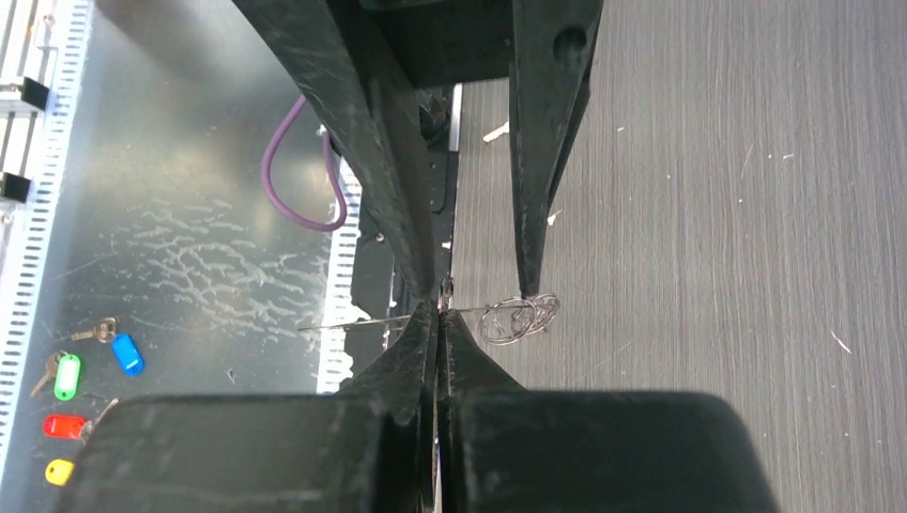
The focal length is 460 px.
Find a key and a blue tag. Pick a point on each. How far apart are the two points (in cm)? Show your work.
Key: at (51, 363), depth ≈ 50.2 cm
Blue tag: at (124, 347), depth ≈ 49.3 cm
Difference across the image ≈ 8.9 cm
Depth difference = 50.2 - 49.3 = 0.9 cm
Total distance = sqrt(difference across the image^2 + depth difference^2) = sqrt(8.9^2 + 0.9^2) = 8.9 cm
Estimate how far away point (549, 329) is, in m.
0.460
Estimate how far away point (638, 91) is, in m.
0.488
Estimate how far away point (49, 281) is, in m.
0.518
